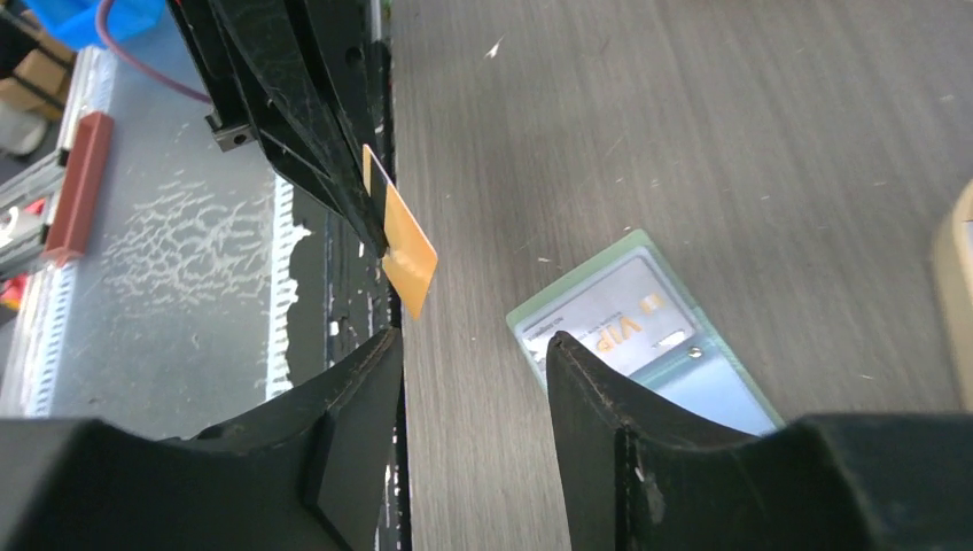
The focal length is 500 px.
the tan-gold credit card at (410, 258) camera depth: 199 millimetres
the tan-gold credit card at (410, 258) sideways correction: left by 25 millimetres
